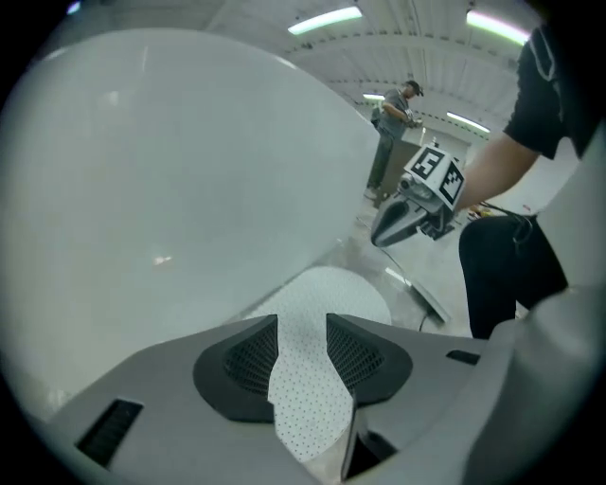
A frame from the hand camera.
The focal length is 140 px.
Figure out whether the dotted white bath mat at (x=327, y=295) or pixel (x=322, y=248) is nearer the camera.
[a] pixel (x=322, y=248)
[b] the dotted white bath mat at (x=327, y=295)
[b]
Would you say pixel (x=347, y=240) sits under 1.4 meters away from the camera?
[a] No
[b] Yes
[b]
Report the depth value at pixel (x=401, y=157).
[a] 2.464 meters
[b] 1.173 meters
[b]
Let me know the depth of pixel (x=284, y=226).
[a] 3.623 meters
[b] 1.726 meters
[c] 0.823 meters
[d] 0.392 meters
[d]
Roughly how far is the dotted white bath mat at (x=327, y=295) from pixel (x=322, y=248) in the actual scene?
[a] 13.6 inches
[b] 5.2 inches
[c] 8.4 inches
[c]
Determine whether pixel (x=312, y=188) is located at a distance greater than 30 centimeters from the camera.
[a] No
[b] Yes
[b]
